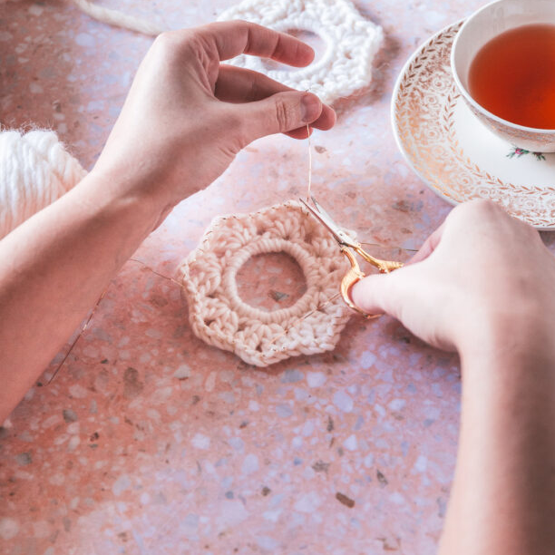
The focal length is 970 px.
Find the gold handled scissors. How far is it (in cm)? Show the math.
Pixel: (350, 254)
Edge pixels: (312, 196), (378, 316)
Size in the image = √((378 - 312)² + (316 - 196)²) = 137 px
Physical size ≈ 6.4 cm
Distance = focal length · physical size / size in the image = 970 · 6.4 / 137 = 45.3 cm
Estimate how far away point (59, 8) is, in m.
0.570
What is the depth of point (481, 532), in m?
0.335
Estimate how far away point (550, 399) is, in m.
0.351
